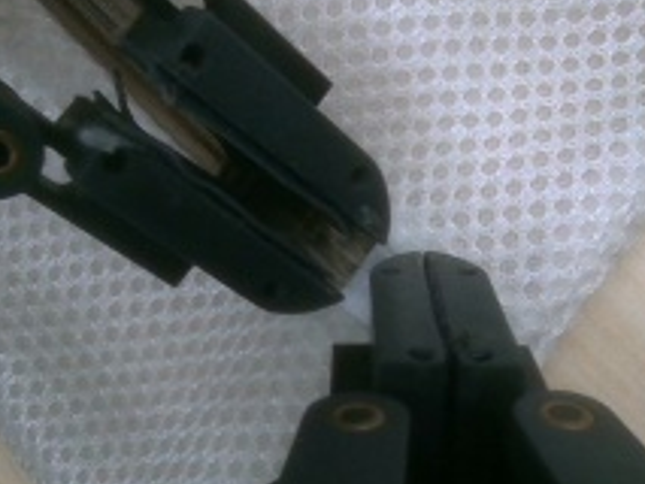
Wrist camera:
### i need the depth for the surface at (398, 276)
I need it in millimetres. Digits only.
90

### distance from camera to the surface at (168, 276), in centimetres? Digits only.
8.7

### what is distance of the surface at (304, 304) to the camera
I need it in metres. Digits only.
0.089

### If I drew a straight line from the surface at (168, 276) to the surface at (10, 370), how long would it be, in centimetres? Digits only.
4.8

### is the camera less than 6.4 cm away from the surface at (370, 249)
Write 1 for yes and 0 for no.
0

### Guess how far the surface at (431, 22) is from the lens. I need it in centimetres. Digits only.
11.0

